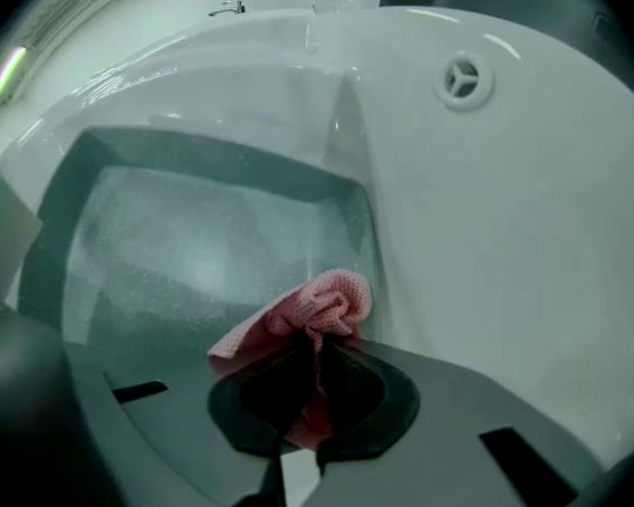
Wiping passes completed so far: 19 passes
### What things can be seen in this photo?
A white sink or tub with a round drain fitting, a faucet, a pink textured cloth and the dark fingers of a gripper.

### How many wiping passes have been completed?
19 passes

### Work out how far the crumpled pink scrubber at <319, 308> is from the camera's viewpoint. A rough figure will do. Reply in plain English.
From the lens, the crumpled pink scrubber at <319, 308> is about 98 mm away.

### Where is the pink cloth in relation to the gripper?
The pink cloth is between the gripper's dark fingers.

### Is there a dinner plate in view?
No, there isn't.

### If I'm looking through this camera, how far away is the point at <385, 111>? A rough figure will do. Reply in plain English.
The point at <385, 111> is at a depth of 78 mm.

